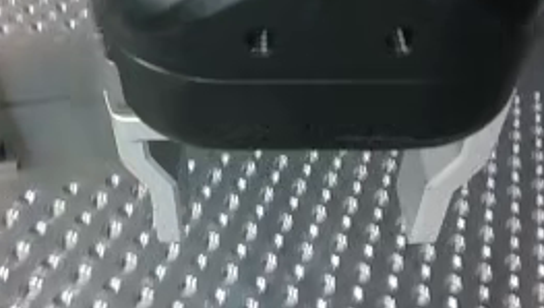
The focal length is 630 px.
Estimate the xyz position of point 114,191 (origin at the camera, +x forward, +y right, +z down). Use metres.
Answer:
(0.299, -0.075, 0.018)

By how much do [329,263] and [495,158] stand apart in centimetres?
14.6

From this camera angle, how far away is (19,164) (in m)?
0.299

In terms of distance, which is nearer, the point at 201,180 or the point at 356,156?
the point at 201,180

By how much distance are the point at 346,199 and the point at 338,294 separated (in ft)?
0.206

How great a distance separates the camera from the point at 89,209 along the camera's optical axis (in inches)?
11.29

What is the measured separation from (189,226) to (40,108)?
0.110 meters

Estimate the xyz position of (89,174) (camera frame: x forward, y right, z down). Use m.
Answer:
(0.303, -0.089, 0.010)

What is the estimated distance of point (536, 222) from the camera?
0.344 meters

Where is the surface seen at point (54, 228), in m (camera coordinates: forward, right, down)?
(0.275, -0.096, 0.033)

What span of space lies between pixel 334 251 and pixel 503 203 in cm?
11.2

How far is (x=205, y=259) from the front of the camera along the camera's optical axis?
0.279 m

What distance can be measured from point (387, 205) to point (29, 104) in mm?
196

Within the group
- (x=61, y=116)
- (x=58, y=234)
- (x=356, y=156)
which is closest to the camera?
(x=58, y=234)

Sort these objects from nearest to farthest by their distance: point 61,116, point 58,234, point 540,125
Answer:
point 58,234
point 61,116
point 540,125

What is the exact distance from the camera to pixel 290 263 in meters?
0.288

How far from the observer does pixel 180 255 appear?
0.913 feet

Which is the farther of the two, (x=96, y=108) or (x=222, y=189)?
(x=96, y=108)

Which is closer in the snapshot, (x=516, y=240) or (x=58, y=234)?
(x=58, y=234)

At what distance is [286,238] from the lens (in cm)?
29.9

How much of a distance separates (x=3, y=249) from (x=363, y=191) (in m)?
0.179

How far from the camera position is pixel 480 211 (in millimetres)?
342

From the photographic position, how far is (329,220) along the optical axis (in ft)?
1.027
